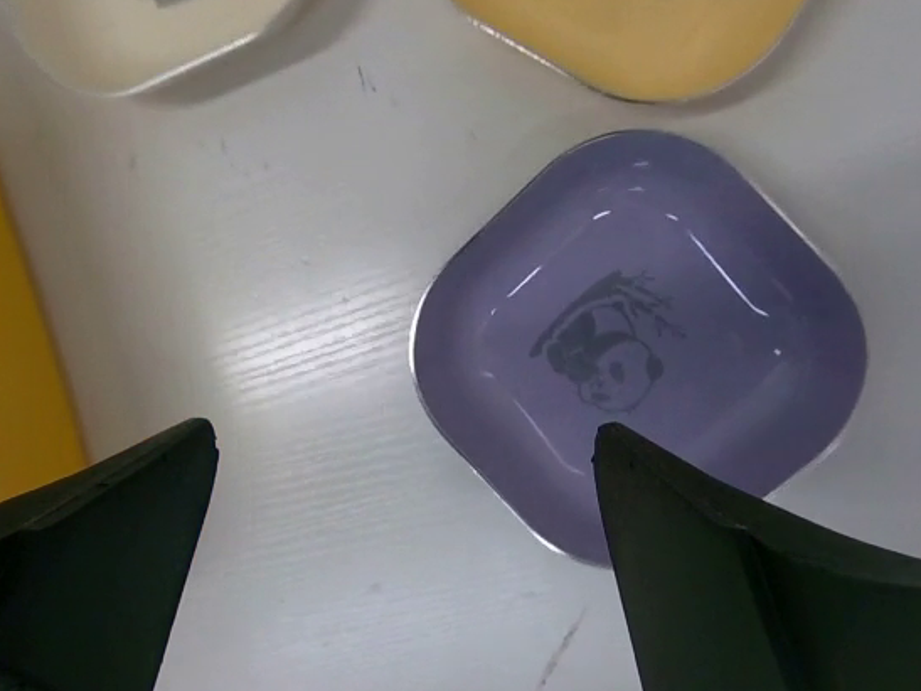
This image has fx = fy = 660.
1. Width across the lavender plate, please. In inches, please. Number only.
5.7
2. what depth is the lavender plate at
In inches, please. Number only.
10.6
